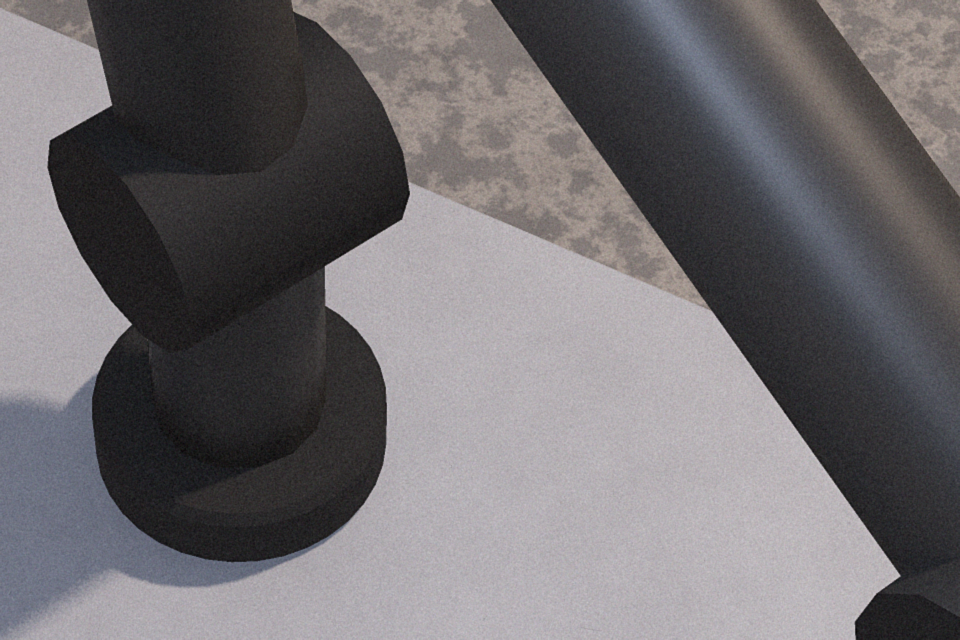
distance camera the spot at pixel 456,78

2.45 m.

how far the spot at pixel 381,606 from the spot at pixel 329,138

0.23 m.

How far away does the spot at pixel 204,445 sit from the point where this was shot?

1.27 m.

Need the camera-distance difference: the spot at pixel 587,146 minus the spot at pixel 98,462.

1.11 m.

Which is closer to the camera if you compare the spot at pixel 329,138 and the spot at pixel 757,478?

The spot at pixel 329,138.

For the log: distance between the spot at pixel 456,78 and the spot at pixel 98,462?

1.18 m.

What distance is the spot at pixel 381,606 from the camera at?

1.28 m.

